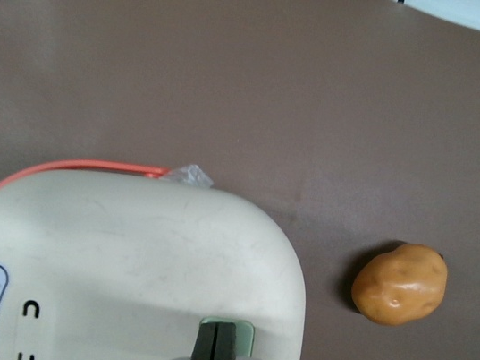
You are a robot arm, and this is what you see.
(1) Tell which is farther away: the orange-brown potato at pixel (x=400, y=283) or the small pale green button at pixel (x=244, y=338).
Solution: The orange-brown potato
